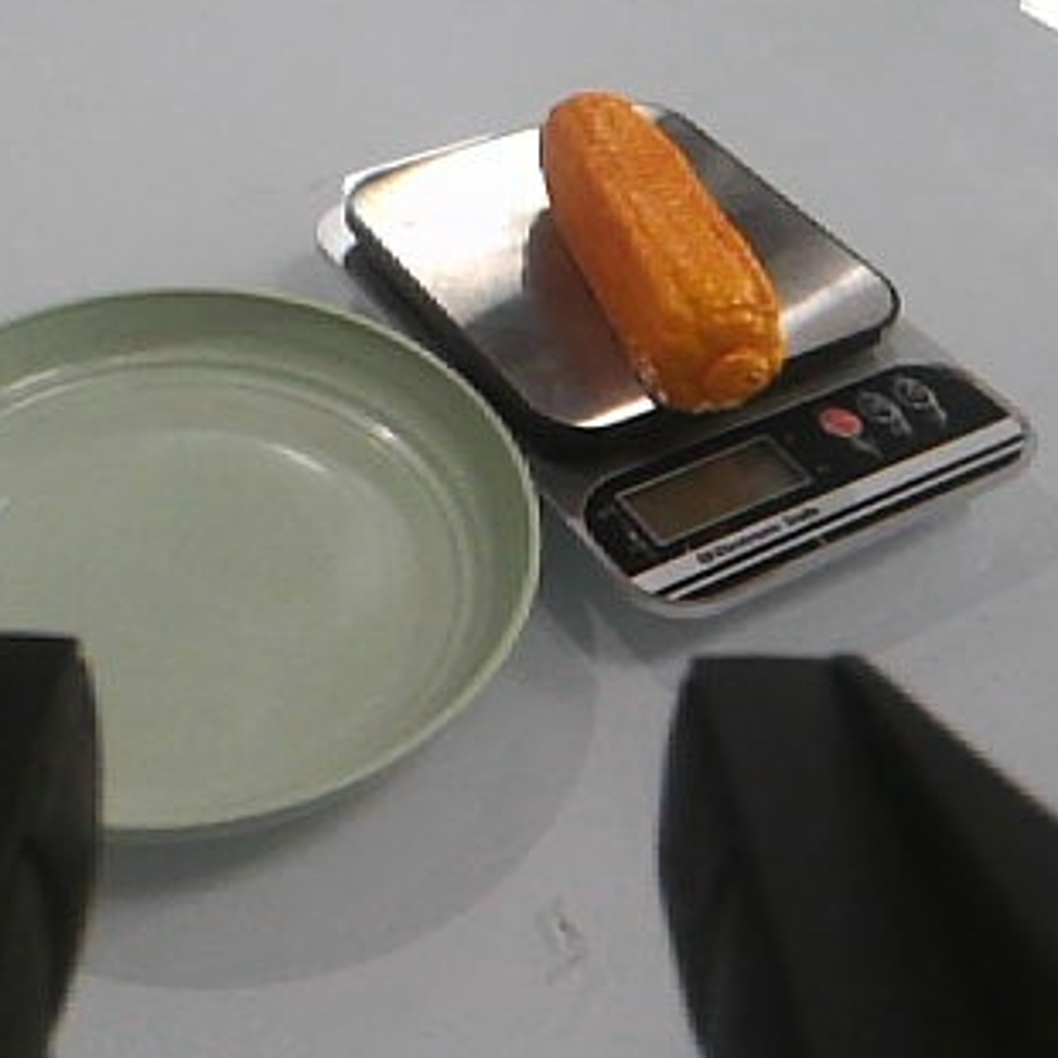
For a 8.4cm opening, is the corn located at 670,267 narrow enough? Yes
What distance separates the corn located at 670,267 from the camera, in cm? Around 46cm
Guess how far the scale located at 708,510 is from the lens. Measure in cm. Around 46cm
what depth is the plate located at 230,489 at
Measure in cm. Around 49cm
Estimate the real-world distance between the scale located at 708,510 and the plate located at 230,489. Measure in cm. Around 14cm
